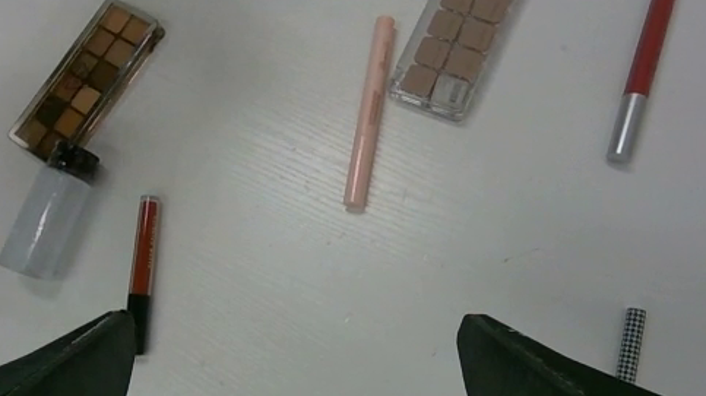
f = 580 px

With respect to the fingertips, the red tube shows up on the right side of the frame.
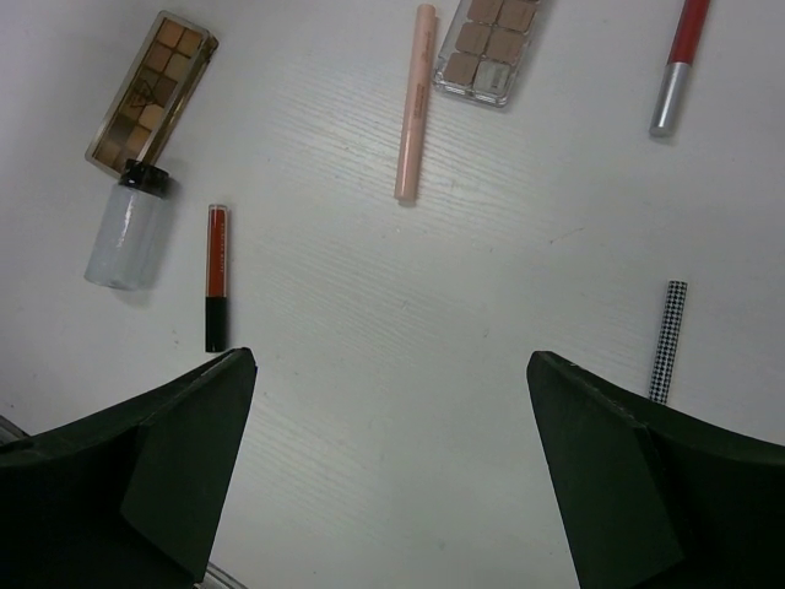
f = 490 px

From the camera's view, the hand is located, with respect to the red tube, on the left.
